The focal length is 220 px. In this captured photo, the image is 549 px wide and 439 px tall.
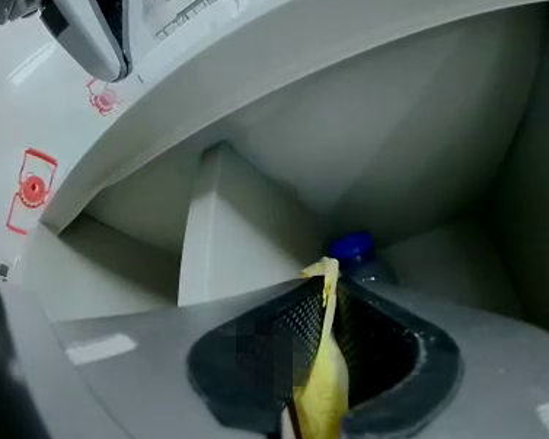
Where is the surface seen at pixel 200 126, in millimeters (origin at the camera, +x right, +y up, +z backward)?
(-33, 37, -89)

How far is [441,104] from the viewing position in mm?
103

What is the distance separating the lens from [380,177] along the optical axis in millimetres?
176

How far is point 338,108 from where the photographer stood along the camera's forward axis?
11.5 centimetres

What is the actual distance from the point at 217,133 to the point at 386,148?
0.393ft

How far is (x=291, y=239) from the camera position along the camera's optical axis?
17.8 centimetres

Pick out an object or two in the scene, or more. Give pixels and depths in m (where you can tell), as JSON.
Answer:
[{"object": "blue-capped bottle", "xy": [348, 248], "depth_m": 0.197}, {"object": "thin yellow packet", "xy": [321, 388]}]

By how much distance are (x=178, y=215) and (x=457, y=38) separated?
10.27 inches

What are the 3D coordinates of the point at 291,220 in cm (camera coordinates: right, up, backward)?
(1.4, -0.1, -18.6)

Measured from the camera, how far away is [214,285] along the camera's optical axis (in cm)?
10.2

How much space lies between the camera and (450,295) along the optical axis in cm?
27.7

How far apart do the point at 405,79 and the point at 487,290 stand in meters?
0.353

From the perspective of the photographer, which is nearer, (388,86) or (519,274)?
(388,86)

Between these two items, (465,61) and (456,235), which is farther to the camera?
(456,235)

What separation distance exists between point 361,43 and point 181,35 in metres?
1.629

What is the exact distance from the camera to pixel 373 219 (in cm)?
25.1

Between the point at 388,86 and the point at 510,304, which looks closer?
the point at 388,86

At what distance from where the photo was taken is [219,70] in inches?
2.67
